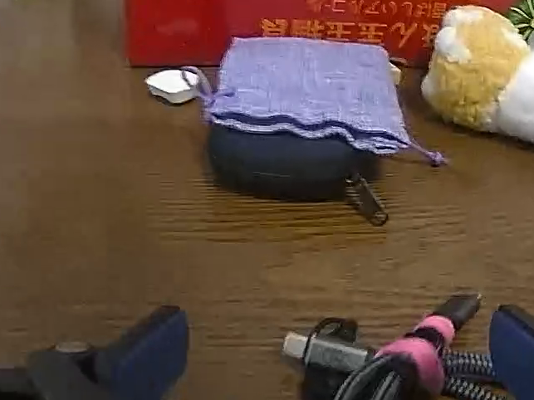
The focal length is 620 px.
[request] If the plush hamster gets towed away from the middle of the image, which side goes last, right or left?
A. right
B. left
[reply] B
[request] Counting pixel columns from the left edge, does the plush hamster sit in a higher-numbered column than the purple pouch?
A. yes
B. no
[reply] A
